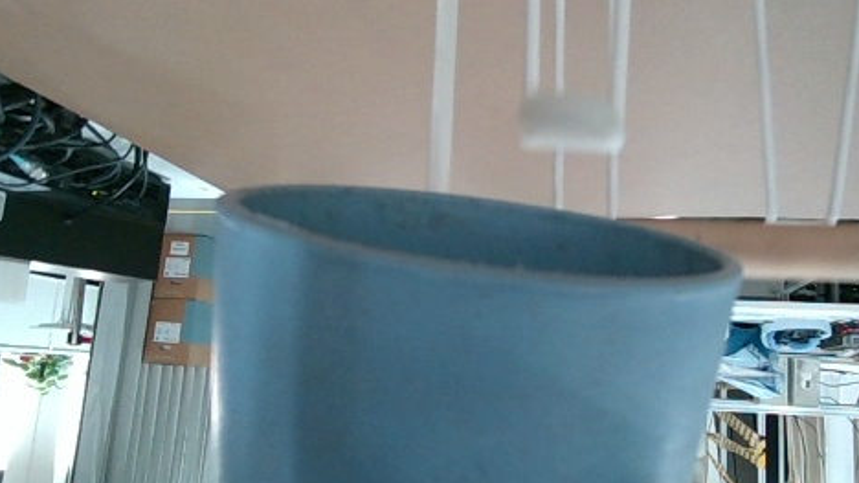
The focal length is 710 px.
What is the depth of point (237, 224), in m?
0.081
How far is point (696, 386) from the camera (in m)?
0.089
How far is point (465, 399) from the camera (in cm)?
7.6
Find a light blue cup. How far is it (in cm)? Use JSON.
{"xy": [467, 382], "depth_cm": 7.6}
